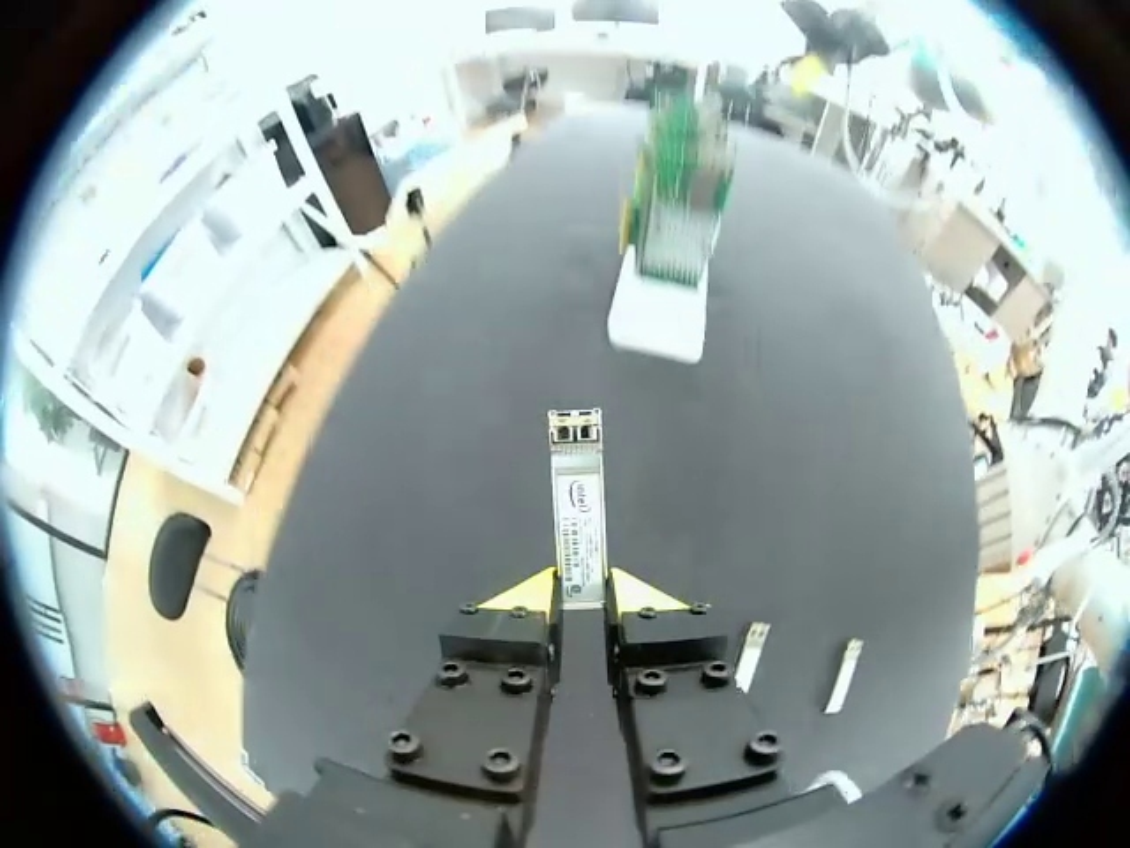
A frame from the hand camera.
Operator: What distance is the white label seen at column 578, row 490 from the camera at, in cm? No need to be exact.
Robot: 11 centimeters
